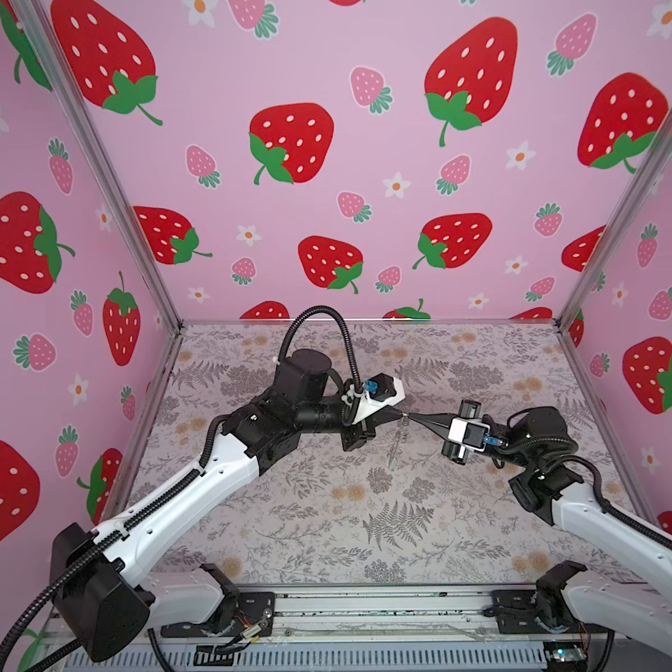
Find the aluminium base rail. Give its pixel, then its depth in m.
(337, 615), 0.767 m
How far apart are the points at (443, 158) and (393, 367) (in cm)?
52.9
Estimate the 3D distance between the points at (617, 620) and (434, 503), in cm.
38.4
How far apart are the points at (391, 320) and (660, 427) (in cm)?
72.1
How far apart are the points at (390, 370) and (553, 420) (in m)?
0.584
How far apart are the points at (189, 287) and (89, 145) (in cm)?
41.5
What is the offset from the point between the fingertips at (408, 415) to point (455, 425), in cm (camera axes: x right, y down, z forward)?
5.1, 0.2, -10.2
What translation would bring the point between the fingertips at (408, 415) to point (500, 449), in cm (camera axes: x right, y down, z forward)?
11.0, 3.1, -11.6
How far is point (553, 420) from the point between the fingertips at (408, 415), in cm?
21.4
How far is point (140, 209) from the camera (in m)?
0.980
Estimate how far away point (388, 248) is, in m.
1.097
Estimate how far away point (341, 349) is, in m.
1.180
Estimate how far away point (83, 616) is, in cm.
40.5
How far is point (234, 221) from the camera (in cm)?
102.8
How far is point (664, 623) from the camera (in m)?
0.488
